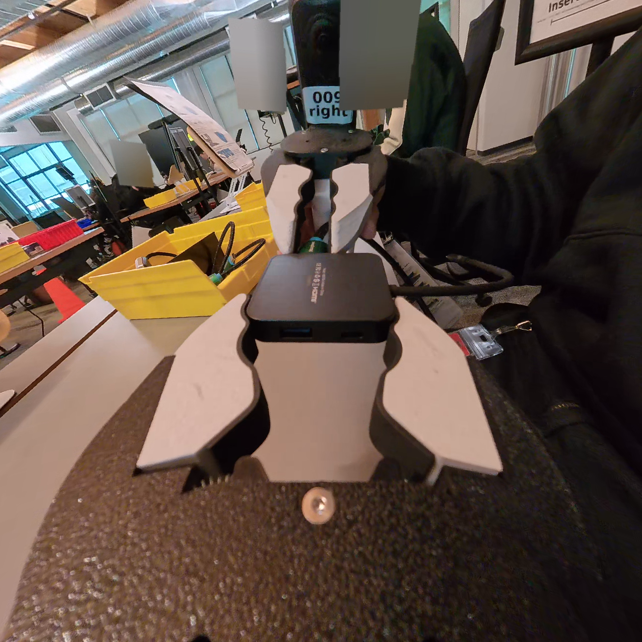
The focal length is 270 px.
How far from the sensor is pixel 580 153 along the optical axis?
25.5cm

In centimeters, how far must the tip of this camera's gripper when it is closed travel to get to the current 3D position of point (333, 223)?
5.2

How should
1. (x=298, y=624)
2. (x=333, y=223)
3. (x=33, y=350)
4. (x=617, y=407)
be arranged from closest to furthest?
(x=298, y=624), (x=333, y=223), (x=617, y=407), (x=33, y=350)

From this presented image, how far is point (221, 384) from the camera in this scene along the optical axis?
0.08 meters

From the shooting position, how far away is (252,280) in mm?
451

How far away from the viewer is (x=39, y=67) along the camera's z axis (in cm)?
433.5

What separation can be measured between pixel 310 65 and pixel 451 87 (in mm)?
1006

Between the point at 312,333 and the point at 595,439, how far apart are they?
228 millimetres

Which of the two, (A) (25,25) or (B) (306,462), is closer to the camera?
(B) (306,462)

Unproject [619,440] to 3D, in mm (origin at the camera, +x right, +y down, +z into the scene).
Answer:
(202, 81, 182)

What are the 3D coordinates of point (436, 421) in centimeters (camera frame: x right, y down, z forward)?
(2.9, 2.5, 6.8)

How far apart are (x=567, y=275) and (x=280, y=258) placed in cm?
25.1

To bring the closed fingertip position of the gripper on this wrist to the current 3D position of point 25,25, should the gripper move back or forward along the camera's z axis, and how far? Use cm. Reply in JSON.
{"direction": "forward", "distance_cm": 333.8}

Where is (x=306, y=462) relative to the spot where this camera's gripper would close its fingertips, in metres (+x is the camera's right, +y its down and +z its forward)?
(-0.011, 0.118, 0.060)

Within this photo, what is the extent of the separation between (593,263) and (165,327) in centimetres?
54.3

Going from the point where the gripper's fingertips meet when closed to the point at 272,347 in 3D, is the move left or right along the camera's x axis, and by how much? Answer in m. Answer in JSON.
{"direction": "left", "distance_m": 0.058}

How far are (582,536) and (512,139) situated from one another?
4517 mm

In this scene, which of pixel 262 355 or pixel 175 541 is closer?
pixel 175 541

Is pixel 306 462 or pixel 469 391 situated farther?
pixel 306 462

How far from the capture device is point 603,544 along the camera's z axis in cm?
15.9

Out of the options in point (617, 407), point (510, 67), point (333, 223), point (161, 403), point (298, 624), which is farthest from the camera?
point (510, 67)

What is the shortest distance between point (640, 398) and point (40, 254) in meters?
2.43

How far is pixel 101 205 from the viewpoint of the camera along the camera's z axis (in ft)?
11.85

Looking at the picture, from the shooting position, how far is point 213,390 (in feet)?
0.25

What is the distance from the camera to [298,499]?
0.164 feet

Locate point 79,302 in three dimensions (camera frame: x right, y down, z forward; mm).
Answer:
(-2566, -197, 2865)

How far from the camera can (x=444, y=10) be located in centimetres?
368.1
